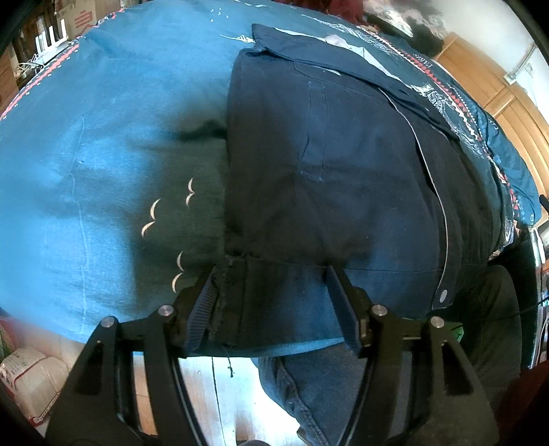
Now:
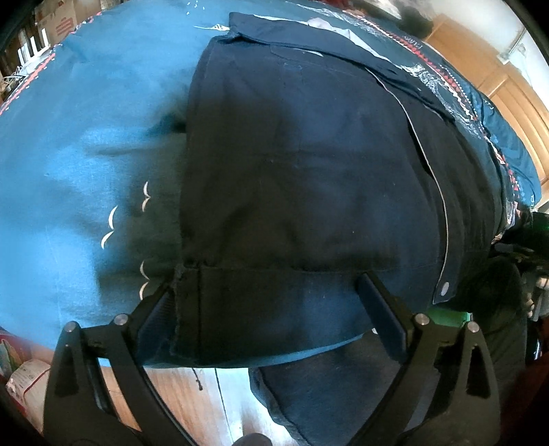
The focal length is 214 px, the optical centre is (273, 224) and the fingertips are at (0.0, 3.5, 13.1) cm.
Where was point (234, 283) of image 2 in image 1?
[273, 274]
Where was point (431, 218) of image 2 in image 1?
[433, 232]
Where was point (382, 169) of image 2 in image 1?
[393, 185]
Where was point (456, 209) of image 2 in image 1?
[456, 225]
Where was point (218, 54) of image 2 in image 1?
[248, 66]
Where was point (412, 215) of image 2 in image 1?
[416, 228]
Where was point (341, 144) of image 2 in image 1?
[358, 161]
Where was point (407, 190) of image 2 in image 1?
[413, 205]
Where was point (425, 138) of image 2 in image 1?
[431, 158]
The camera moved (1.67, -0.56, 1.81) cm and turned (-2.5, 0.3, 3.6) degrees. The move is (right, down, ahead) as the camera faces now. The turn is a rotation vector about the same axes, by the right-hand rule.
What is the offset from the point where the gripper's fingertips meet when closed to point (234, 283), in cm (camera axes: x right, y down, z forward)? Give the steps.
In image 1: (273, 274)
Lens distortion: small
With the camera's turn undone = (273, 274) rotated by (2.5, -0.3, -3.6) degrees = (275, 264)
Parallax in x = 275 - 234 = 41 px
Pixels from centre = 275 - 273 = 2 px
Depth = (focal length * move right - pixels from centre * move ahead) / parallax = (214 * 1.67 - 2 * 1.81) / 41 = (357.38 - 3.62) / 41 = 353.76 / 41 = 8.6 cm
Right of the camera = (x - centre x) * depth / focal length = (234 - 273) * 8.6 / 214 = -1.6 cm
Down from the camera = (y - centre y) * depth / focal length = (283 - 224) * 8.6 / 214 = 2.4 cm
From the fingertips = (right, down, depth) - fingertips = (-1.6, 2.4, 8.6) - (0.0, 3.5, 13.1) = (-1.6, -1.1, -4.5) cm
Would the fingertips close on that exact spot? no
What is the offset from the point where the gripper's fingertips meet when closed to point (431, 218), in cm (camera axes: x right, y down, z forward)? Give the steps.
In image 1: (433, 232)
Lens distortion: too large to triangulate
Estimated depth ≈ 14.3 cm
Right of the camera ≈ 13.2 cm
Down from the camera ≈ -0.5 cm
From the fingertips = (right, down, depth) - fingertips = (13.2, -0.5, 14.3) - (0.0, 3.5, 13.1) = (13.2, -4.0, 1.2) cm
Would the fingertips close on that exact spot? no
